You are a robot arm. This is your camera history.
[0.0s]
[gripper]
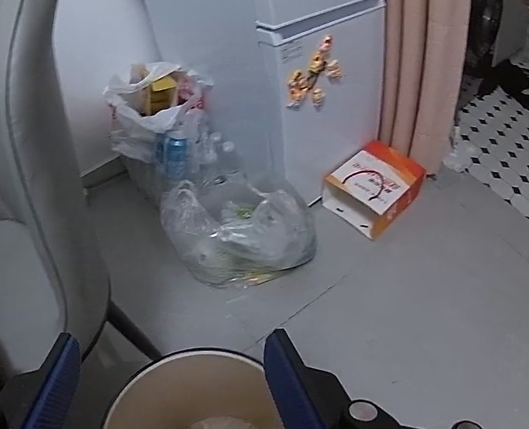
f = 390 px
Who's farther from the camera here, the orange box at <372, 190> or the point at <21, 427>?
The orange box at <372, 190>.
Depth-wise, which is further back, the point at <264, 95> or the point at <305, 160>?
The point at <305, 160>.
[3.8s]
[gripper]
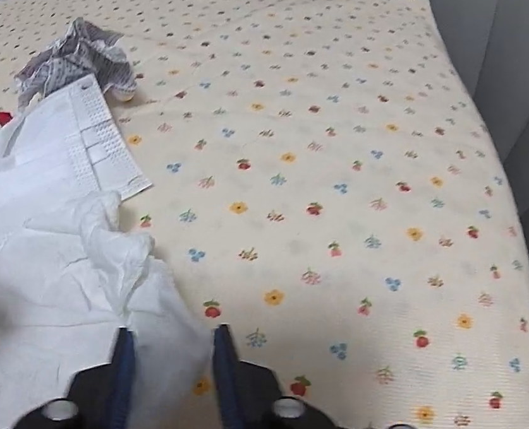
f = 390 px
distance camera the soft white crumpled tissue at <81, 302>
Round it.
14cm.
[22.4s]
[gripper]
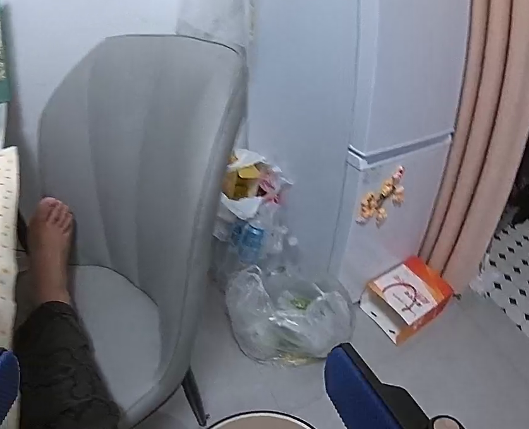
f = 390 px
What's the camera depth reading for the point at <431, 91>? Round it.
95cm.
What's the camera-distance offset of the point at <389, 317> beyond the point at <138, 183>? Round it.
55cm.
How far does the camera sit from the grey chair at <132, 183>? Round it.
65cm.
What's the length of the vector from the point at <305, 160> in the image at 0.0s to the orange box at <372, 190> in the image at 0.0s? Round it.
22cm.
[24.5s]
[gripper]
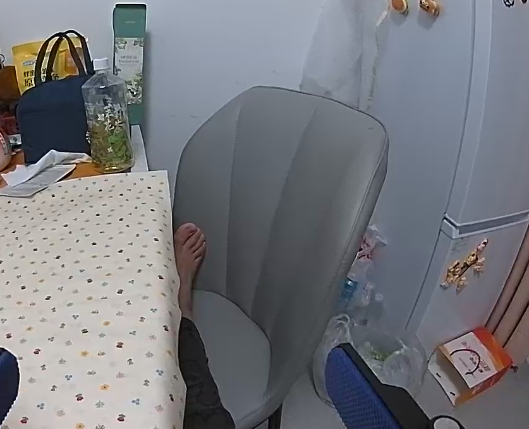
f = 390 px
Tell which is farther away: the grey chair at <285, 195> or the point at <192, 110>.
The point at <192, 110>.
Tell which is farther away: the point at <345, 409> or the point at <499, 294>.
The point at <499, 294>.
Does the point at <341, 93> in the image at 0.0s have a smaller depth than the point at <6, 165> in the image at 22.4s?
No.
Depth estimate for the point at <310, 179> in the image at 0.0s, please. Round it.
109cm.
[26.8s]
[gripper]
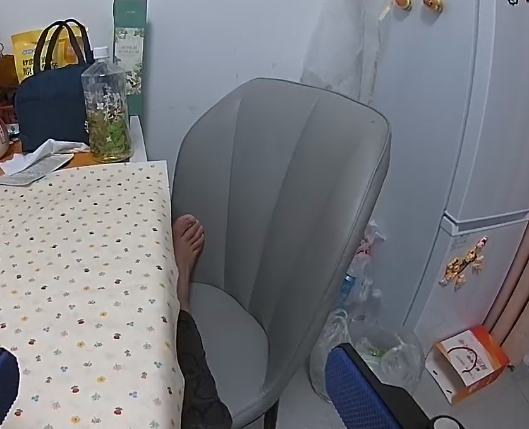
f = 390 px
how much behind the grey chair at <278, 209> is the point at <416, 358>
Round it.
21cm.
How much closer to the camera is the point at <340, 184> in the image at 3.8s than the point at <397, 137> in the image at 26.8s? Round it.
92cm.
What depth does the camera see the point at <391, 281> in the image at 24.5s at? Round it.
124cm.
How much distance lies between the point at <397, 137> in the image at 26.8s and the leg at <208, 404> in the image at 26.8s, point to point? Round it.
93cm.
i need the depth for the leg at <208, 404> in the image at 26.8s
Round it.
50cm.
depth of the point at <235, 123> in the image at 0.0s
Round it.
104cm.
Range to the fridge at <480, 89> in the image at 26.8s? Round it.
79cm.
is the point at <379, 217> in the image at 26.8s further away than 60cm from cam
Yes.
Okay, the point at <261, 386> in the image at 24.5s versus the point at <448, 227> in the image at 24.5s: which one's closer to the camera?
The point at <261, 386> in the image at 24.5s.
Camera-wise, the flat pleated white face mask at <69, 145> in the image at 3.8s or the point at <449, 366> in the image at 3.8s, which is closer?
The point at <449, 366> in the image at 3.8s.
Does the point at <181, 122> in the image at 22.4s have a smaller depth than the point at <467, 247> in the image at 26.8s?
Yes.
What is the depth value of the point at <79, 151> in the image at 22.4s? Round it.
67cm.
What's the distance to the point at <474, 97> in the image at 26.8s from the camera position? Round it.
82cm.
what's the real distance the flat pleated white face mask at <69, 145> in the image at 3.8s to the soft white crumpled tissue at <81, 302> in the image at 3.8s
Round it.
10cm.
